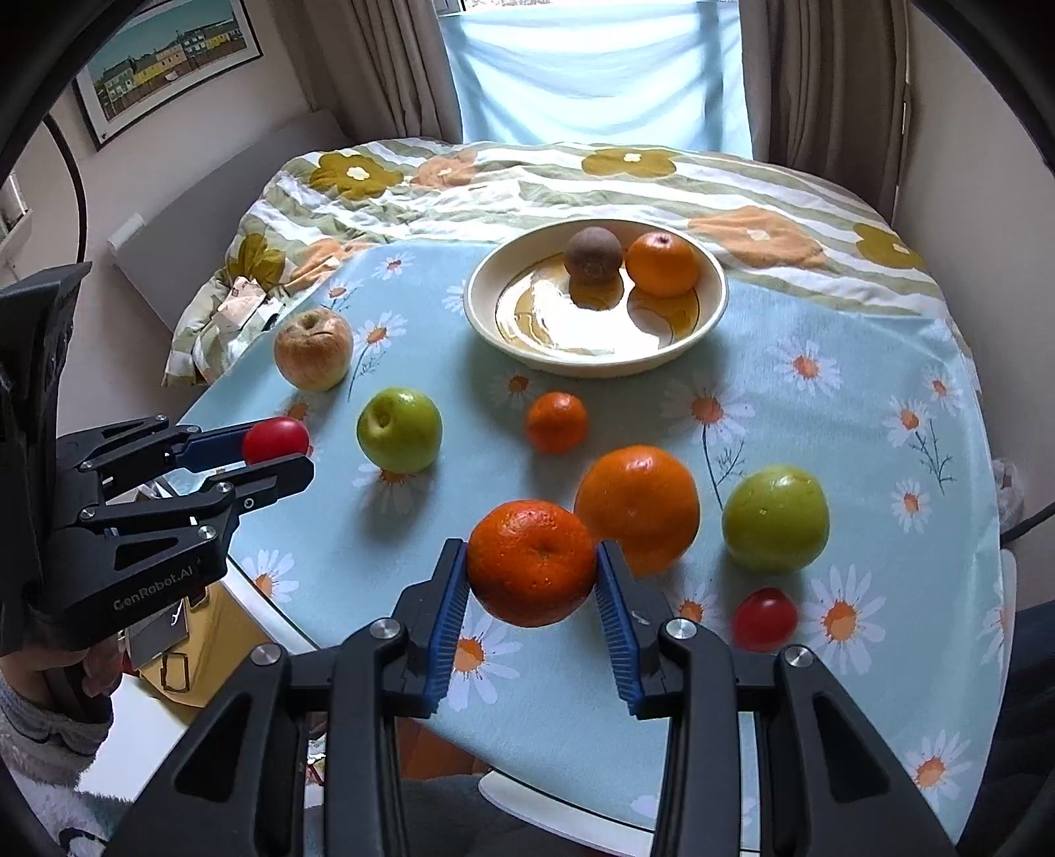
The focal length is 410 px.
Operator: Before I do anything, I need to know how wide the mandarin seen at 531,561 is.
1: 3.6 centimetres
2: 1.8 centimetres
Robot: 1
